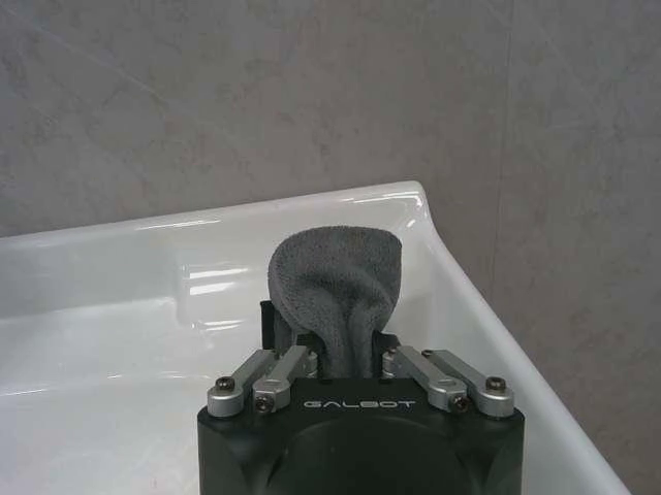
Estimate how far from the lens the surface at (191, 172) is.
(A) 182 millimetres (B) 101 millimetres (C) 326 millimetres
C
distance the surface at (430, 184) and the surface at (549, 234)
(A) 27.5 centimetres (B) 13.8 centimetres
B
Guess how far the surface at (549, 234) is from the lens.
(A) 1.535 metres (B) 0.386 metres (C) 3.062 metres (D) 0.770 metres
B
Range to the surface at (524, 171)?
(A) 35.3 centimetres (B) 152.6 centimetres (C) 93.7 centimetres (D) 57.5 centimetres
A
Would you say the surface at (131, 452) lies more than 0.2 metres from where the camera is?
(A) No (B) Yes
B
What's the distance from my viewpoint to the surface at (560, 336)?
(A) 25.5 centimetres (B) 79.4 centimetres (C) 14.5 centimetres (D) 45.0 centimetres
D
